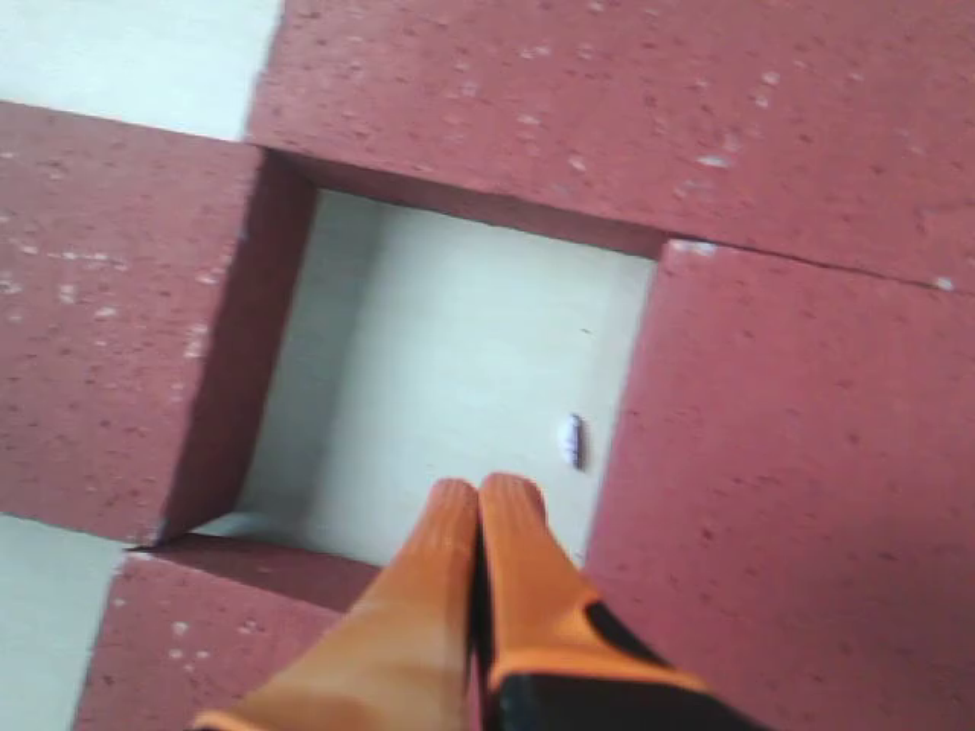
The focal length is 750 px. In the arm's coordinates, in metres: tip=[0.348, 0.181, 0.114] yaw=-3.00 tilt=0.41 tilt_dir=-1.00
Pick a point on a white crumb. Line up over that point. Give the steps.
White crumb: at (575, 442)
Spot straight below the gripper: (544, 434)
Offset right in the picture ≈ 0.010 m
Offset up in the picture ≈ -0.001 m
Picture right, in the arm's axes = (cos(yaw), sin(yaw)) = (cos(-3.00), sin(-3.00)) = (-0.990, -0.141)
Picture up, in the arm's axes = (-sin(yaw), cos(yaw)) = (0.141, -0.990)
Move = offset right * picture right + offset up * picture up = 0.010 * (-0.990, -0.141) + (-0.001) * (0.141, -0.990) = (-0.010, 0.000) m
Target = tip + move = (0.348, 0.181) + (-0.010, 0.000) = (0.338, 0.181) m
Length of the move = sqrt((-0.010)^2 + 0.000^2) = 0.010 m
Lined up before the move (within 0.02 m)? 0.010 < 0.02, so yes
